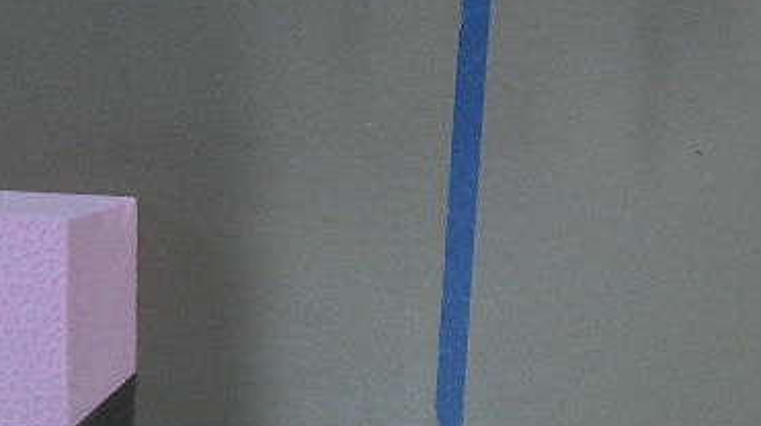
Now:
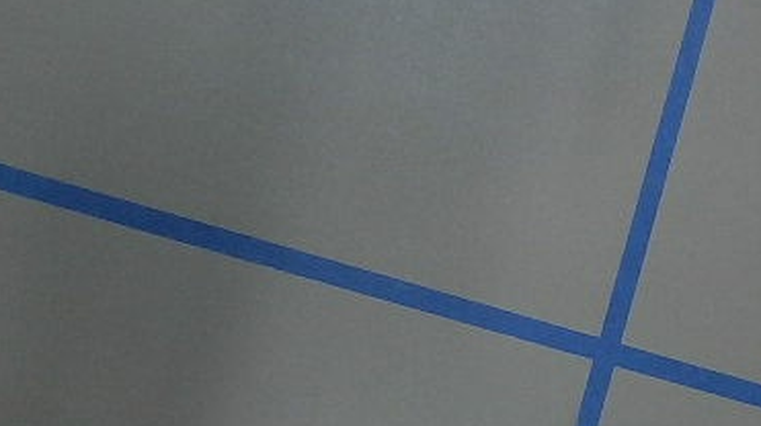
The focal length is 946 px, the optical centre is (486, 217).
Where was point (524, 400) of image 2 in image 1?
out of view
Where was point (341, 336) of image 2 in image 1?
out of view
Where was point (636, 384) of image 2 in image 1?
out of view
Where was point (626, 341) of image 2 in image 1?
out of view
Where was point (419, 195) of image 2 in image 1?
out of view
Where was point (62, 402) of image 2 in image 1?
out of view
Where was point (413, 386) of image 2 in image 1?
out of view
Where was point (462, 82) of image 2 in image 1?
out of view
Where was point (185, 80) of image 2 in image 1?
out of view
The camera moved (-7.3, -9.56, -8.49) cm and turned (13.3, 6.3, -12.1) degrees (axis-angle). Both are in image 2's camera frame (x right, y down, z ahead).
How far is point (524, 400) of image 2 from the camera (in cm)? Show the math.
Same point in image 1: out of view, so can't triangulate
Estimated depth ~ 40.3 cm
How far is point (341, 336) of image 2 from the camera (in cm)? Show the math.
Same point in image 1: out of view, so can't triangulate
Estimated depth ~ 39.1 cm
